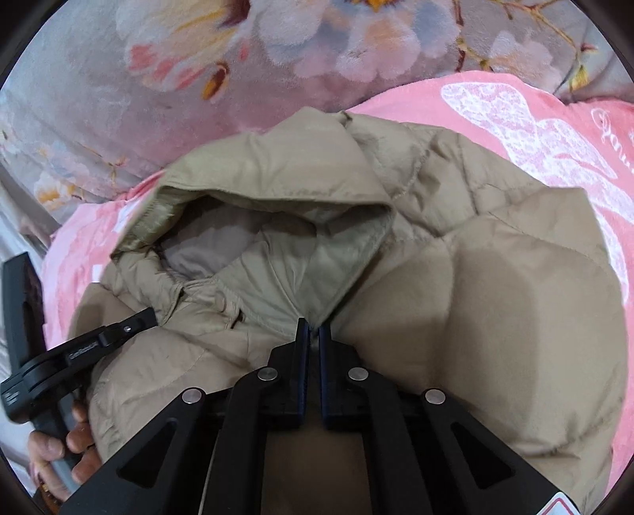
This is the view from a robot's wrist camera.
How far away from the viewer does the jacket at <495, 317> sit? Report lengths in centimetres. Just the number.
6.8
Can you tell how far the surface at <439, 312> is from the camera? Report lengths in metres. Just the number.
0.083
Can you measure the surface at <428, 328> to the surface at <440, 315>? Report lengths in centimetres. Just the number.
0.7
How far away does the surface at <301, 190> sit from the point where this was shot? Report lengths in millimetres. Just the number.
99
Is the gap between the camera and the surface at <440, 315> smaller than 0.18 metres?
Yes.
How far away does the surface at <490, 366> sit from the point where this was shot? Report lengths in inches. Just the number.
2.5
